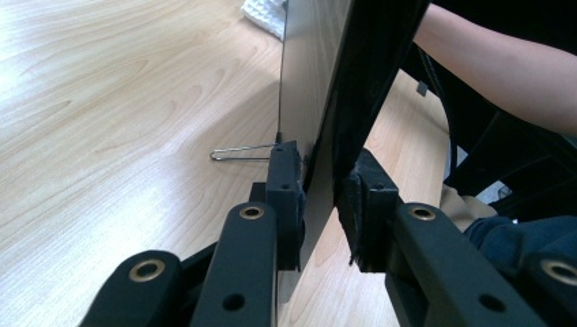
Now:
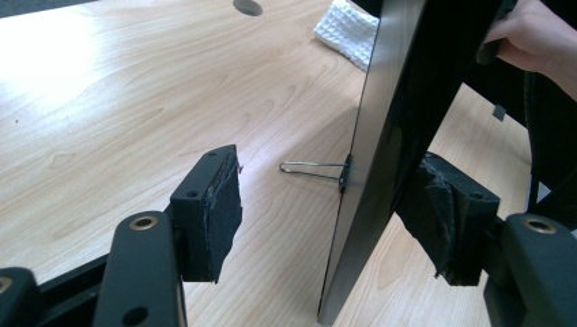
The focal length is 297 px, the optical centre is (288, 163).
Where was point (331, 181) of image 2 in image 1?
[267, 162]
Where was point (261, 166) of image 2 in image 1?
[191, 157]
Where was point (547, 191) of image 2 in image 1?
[465, 154]
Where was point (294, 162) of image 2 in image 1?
[225, 150]
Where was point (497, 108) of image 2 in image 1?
[420, 84]
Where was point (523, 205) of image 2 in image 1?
[442, 173]
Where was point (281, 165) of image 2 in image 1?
[211, 154]
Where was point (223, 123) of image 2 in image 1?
[145, 113]
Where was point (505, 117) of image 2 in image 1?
[427, 93]
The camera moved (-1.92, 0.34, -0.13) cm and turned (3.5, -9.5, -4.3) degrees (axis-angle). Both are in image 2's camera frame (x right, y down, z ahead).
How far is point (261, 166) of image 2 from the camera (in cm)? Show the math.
Same point in image 1: (191, 157)
Lens distortion: small
Corrected for the turn = (191, 157) rotated by (-3.5, 9.5, 4.3) degrees = (243, 170)
Shift in x = 243 - 261 = -18 px
Pixels from centre = 243 - 288 = -45 px
Depth = (focal length * move right - pixels from centre * move ahead) / shift = (297 * (-1.92) - (-45) * (-0.13)) / (-18) = (-570.24 - 5.85) / (-18) = -576.09 / (-18) = 32.0 cm
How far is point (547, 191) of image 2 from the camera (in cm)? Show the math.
Same point in image 1: (465, 154)
Lens distortion: small
Corrected for the turn = (465, 154) rotated by (-3.5, 9.5, 4.3) degrees = (540, 189)
Shift in x = 540 - 547 = -7 px, too small to triangulate
Depth by eye: about 50.9 cm
